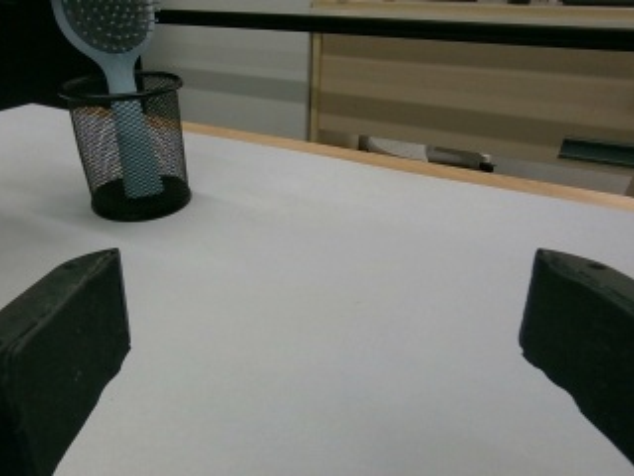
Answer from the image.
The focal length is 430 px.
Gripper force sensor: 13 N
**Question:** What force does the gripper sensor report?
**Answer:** 13 N

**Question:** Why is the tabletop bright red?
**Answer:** It isn't red; it's white.

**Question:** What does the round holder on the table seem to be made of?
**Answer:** It seems to be made of black metal mesh.

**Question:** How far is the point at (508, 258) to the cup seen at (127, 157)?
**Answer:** About 11.0 inches apart.

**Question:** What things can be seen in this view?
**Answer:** A light blue hairbrush in a black mesh cup is on a white table, with two dark gripper fingers in front and a black bar and wooden panel behind.

